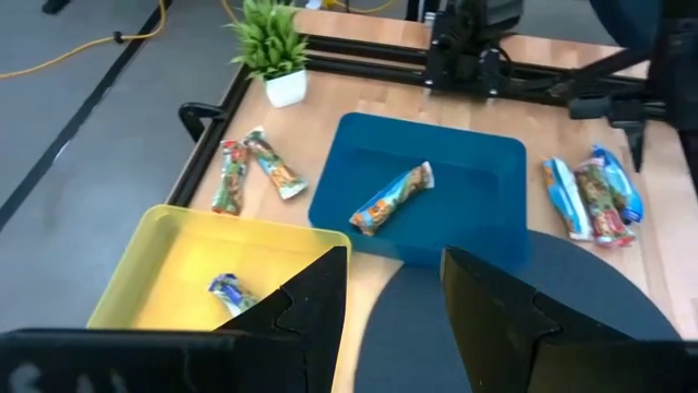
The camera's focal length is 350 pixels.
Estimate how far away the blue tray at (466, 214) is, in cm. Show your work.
Physical span ≈ 19.5 cm
Edges: (413, 265), (436, 126)
Apparent span = √((436 − 413)² + (265 − 126)²) = 141 px
Depth = focal length × physical span / apparent span = 350 × 19.5 / 141 = 48.4 cm
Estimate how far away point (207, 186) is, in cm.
51.9
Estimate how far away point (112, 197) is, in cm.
153.3
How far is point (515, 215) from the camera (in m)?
0.443
